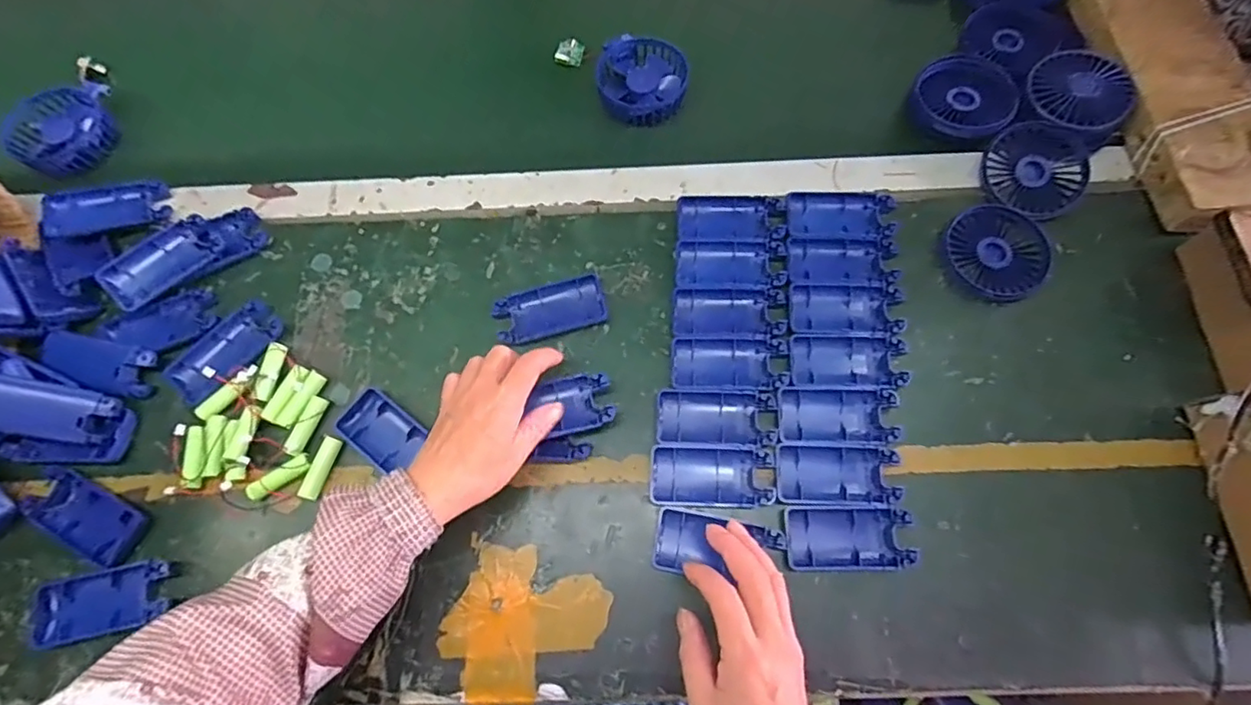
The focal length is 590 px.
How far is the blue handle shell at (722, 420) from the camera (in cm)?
47.2
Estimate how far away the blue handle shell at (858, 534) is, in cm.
44.0
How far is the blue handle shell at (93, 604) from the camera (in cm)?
44.1
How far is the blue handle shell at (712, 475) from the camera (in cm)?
45.8
